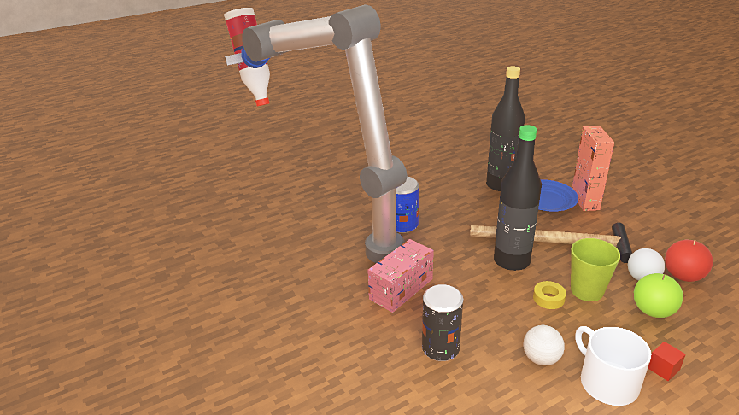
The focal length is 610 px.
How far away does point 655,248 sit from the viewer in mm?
1284

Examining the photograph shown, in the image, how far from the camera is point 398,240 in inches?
50.25

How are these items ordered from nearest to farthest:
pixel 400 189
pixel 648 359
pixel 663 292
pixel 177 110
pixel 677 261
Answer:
pixel 648 359 < pixel 663 292 < pixel 677 261 < pixel 400 189 < pixel 177 110

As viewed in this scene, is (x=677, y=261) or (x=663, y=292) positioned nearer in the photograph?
(x=663, y=292)

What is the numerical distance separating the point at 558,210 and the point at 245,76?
769mm

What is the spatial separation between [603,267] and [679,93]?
115.3cm

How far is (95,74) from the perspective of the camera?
226.6 centimetres

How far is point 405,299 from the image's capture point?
1161 mm

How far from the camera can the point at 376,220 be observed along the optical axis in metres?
1.23

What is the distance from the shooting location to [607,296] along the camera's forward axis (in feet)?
3.81

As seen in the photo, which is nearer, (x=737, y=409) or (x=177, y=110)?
(x=737, y=409)

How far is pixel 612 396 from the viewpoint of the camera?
942mm

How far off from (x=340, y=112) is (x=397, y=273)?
0.91m

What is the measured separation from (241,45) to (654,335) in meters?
1.02

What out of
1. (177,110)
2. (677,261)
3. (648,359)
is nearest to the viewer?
(648,359)

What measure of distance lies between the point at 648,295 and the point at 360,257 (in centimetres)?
56.2

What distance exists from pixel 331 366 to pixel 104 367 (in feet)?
1.29

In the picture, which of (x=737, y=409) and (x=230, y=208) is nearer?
(x=737, y=409)

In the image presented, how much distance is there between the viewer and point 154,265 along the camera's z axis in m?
1.29

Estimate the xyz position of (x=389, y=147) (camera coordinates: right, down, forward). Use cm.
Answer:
(3.8, -11.5, 115.9)

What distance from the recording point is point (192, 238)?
1.36 m

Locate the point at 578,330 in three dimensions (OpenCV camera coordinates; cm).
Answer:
(35.0, 20.5, 101.0)

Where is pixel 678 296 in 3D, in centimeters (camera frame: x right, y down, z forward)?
(54.8, 15.8, 106.9)
